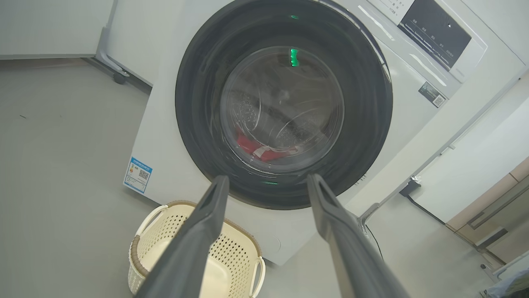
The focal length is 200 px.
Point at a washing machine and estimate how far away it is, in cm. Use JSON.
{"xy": [303, 84], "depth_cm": 43.2}
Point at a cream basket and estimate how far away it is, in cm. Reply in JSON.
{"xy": [236, 258], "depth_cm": 51.3}
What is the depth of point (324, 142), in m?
0.464
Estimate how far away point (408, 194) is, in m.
2.625
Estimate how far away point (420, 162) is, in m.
0.970
